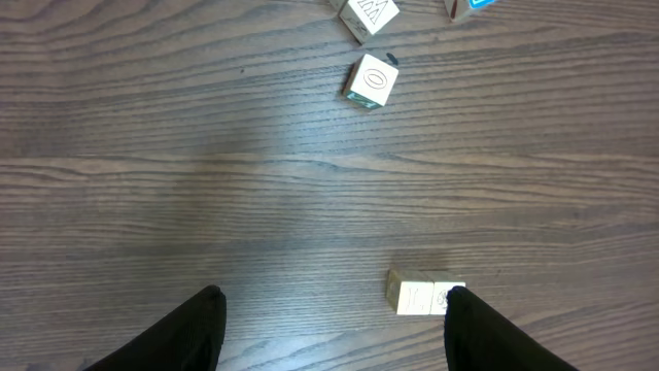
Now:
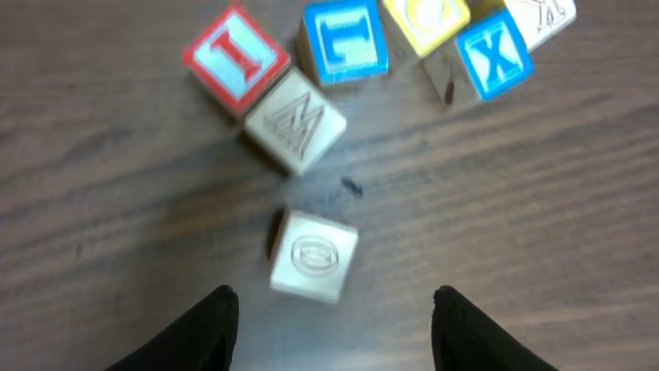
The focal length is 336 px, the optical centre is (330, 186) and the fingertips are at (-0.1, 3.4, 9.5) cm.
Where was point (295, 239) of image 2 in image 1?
[366, 69]
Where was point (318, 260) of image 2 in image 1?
[377, 81]
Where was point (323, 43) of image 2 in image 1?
out of view
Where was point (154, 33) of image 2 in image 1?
out of view
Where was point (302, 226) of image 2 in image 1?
[370, 62]
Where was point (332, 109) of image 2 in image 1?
[392, 1]
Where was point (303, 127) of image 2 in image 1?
[377, 7]
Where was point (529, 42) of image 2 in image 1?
out of view
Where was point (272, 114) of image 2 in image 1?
out of view
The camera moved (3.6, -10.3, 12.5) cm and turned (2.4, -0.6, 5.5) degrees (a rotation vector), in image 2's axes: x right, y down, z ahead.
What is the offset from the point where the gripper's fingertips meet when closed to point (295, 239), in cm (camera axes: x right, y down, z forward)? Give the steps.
In image 1: (366, 69)
Lens distortion: small
With the camera's turn undone = (366, 69) rotated by (-2.4, 0.6, -5.5) degrees = (358, 81)
Shift in y = 81 - 239 = -158 px
Pixels from centre = 81 - 186 = -105 px
Depth = (focal length * move down - pixels from centre * move ahead) / shift = (336 * (-10.3) - (-105) * 12.5) / (-158) = (-3460.8 - (-1312.5)) / (-158) = -2148.3 / (-158) = 13.6 cm
Right of the camera = (x - centre x) * depth / focal length = (295 - 330) * 13.6 / 336 = -1.4 cm
Down from the camera = (y - centre y) * depth / focal length = (239 - 186) * 13.6 / 336 = 2.1 cm
From the fingertips = (right, down, depth) - fingertips = (-1.4, 2.1, 13.6) - (-0.1, 3.4, 9.5) = (-1.3, -1.3, 4.1) cm
Between the fingers? no
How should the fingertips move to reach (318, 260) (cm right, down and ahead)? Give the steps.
In image 1: (377, 81)
Lens distortion: small
With the camera's turn undone = (377, 81) rotated by (-2.4, 0.6, -5.5) degrees = (370, 92)
Shift in y = 92 - 260 = -168 px
Pixels from centre = 92 - 186 = -94 px
Depth = (focal length * move down - pixels from centre * move ahead) / shift = (336 * (-10.3) - (-94) * 12.5) / (-168) = (-3460.8 - (-1175)) / (-168) = -2285.8 / (-168) = 13.6 cm
Right of the camera = (x - centre x) * depth / focal length = (318 - 330) * 13.6 / 336 = -0.5 cm
Down from the camera = (y - centre y) * depth / focal length = (260 - 186) * 13.6 / 336 = 3.0 cm
From the fingertips = (right, down, depth) - fingertips = (-0.5, 3.0, 13.6) - (-0.1, 3.4, 9.5) = (-0.4, -0.4, 4.1) cm
Between the fingers? no
